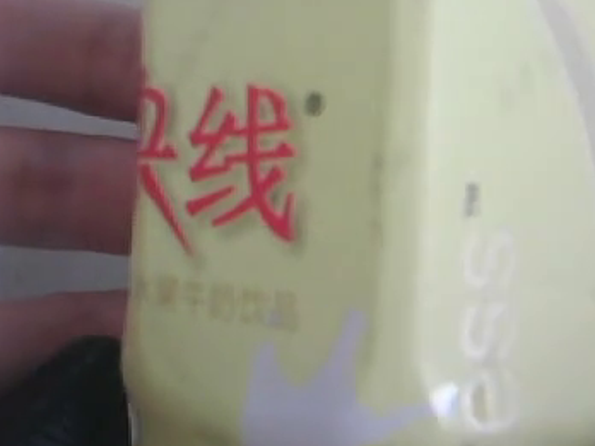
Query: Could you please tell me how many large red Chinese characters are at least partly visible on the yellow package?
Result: Two large red characters are at least partly visible.
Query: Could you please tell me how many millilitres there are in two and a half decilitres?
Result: There are 250 millilitres in two and a half decilitres.
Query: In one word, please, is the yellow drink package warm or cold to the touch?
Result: Unknown
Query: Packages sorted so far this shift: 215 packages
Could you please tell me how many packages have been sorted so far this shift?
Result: 215 packages
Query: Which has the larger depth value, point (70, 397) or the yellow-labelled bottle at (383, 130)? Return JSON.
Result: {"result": "point (70, 397)"}
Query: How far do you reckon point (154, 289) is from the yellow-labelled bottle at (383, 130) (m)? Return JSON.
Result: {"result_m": 0.031}
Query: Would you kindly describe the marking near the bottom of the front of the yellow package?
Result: There is a pale lavender, splash-like shape with pointed tips.
